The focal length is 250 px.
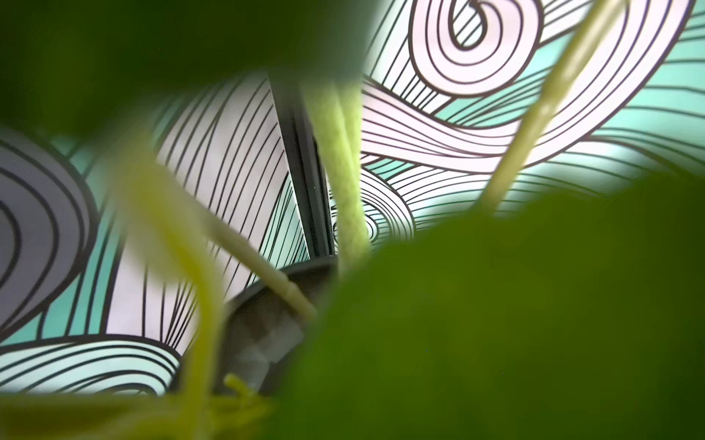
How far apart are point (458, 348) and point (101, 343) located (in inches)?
7.83

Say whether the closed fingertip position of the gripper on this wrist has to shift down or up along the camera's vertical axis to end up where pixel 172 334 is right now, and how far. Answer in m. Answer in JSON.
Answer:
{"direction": "down", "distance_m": 0.025}

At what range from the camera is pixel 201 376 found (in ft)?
0.52

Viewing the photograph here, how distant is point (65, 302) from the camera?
126 mm

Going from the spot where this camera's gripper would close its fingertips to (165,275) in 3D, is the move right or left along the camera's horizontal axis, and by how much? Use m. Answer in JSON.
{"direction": "left", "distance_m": 0.125}

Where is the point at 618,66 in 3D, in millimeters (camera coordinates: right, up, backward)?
(180, 99, -164)

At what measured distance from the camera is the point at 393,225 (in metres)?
0.32

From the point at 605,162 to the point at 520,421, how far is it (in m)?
0.23

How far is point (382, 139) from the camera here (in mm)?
249

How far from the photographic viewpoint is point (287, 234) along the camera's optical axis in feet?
0.99

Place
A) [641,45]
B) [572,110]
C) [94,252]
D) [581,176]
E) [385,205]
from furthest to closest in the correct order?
[385,205], [581,176], [572,110], [641,45], [94,252]

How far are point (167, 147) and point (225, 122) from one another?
4.8cm

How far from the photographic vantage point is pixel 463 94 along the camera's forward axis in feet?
0.66

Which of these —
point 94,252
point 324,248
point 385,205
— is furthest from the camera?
point 324,248

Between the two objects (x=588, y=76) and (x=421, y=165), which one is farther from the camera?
(x=421, y=165)

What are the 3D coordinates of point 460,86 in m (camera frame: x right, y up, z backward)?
(0.091, 0.104, -0.199)

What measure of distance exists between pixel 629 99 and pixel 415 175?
0.16m

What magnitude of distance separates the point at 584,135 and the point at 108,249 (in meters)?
0.33

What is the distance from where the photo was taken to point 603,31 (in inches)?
6.16

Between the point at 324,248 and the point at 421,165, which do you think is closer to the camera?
the point at 421,165

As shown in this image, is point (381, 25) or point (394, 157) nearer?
point (381, 25)

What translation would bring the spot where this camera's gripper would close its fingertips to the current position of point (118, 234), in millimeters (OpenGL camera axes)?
(-131, 45, -45)

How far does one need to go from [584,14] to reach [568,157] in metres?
0.10

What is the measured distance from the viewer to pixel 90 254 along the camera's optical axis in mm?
131

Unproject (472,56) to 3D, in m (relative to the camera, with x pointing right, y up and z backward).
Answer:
(0.093, 0.118, -0.184)

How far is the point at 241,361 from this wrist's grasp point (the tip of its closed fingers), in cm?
10.4

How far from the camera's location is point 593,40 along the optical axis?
0.525 ft
